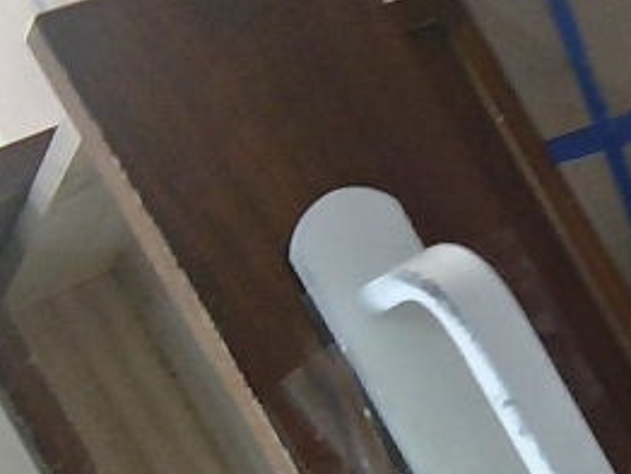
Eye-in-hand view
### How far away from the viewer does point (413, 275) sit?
8.7 inches

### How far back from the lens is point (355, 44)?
10.6 inches

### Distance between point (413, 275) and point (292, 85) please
2.3 inches

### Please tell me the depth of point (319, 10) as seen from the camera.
10.5 inches

